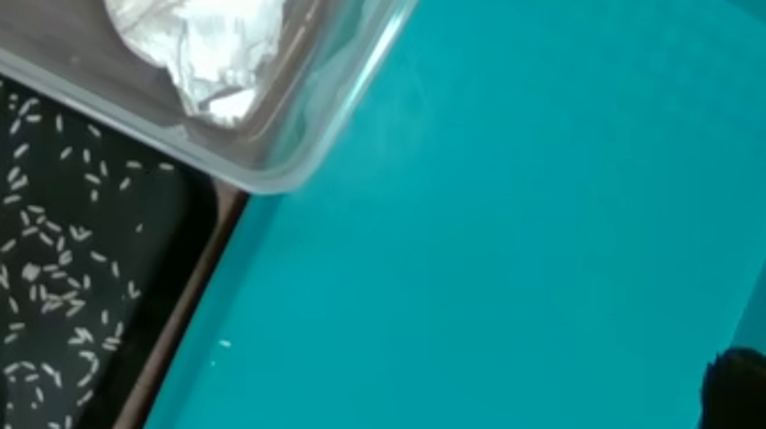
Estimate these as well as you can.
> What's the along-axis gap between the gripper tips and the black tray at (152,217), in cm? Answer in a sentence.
Measured along the approach axis, the fingertips are short of the black tray at (152,217) by 21.0 centimetres.
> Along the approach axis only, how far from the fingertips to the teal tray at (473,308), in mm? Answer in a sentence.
Along where the gripper points, the separation between its tips and the teal tray at (473,308) is 225 millimetres.
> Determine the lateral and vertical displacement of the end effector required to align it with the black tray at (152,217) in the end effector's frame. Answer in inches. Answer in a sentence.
The alignment correction needed for the black tray at (152,217) in the end effector's frame is 3.7 inches left and 4.6 inches down.
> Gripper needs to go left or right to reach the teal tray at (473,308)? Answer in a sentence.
Horizontally, the teal tray at (473,308) is offset from the gripper to the right.
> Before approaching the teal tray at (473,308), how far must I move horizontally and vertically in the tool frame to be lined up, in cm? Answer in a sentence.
The alignment correction needed for the teal tray at (473,308) in the gripper's own frame is 5.9 centimetres right and 18.2 centimetres down.
